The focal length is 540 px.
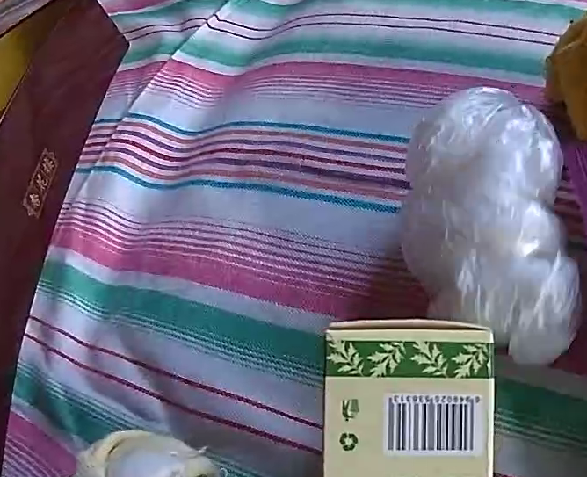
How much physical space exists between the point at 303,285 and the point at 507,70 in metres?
0.116

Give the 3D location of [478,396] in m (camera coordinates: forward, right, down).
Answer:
(0.084, 0.031, 0.026)

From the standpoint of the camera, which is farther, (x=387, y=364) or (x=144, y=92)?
(x=144, y=92)

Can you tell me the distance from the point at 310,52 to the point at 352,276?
123 mm

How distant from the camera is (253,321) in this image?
0.163 metres

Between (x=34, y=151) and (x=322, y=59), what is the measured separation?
0.132m

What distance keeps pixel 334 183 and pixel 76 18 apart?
0.192m

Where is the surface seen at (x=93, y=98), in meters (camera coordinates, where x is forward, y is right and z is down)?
(0.276, -0.110, -0.080)

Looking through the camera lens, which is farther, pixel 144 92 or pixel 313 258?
pixel 144 92

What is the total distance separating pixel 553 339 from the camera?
0.324ft

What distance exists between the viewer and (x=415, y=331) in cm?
8.9

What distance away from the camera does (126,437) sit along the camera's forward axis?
0.115 m

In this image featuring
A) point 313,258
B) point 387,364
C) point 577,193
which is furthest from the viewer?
point 313,258

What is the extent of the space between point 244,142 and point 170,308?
73mm

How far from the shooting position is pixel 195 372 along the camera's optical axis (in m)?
0.159

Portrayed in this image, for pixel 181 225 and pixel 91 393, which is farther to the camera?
pixel 181 225

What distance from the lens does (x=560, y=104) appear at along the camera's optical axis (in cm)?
17.3

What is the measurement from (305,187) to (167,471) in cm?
11.0

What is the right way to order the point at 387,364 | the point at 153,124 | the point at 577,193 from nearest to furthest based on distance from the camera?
the point at 387,364 → the point at 577,193 → the point at 153,124

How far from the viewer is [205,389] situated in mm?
155

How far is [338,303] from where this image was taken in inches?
6.17

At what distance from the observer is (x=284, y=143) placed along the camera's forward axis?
20.2cm

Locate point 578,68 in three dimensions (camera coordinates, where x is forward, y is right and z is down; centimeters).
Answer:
(12.9, 7.3, -5.1)
